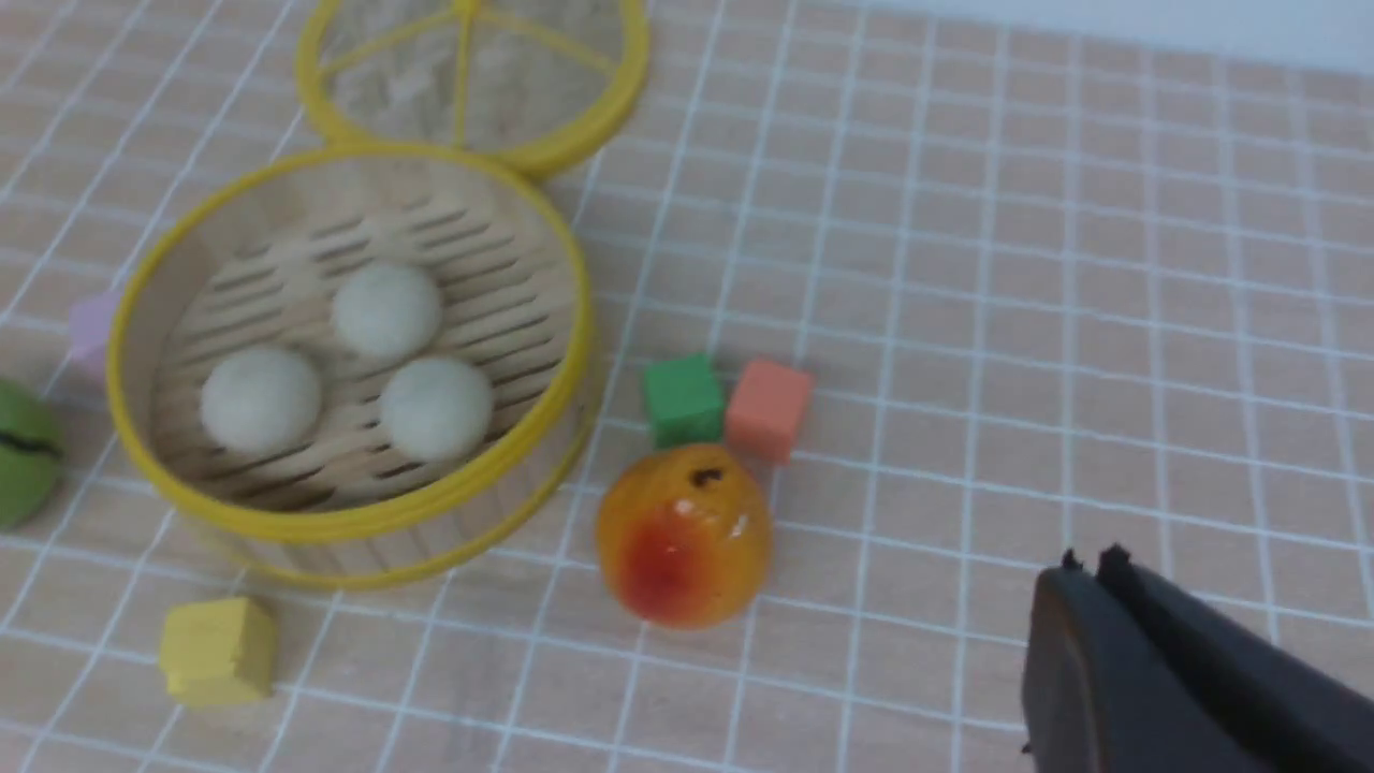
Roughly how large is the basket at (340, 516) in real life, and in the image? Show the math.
Physical size ≈ 21.5 cm
Opposite edges: (108, 390), (591, 344)
Apparent size = √((591 - 108)² + (390 - 344)²) = 485 px
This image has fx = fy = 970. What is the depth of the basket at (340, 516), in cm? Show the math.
Distance from the camera = focal length · physical size / apparent size = 970 · 21.5 / 485 = 43.0 cm
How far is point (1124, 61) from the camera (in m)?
0.661
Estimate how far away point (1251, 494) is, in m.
0.494
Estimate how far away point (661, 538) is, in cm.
40.3
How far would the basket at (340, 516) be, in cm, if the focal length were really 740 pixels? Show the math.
Distance from the camera = focal length · physical size / apparent size = 740 · 21.5 / 485 = 32.8 cm
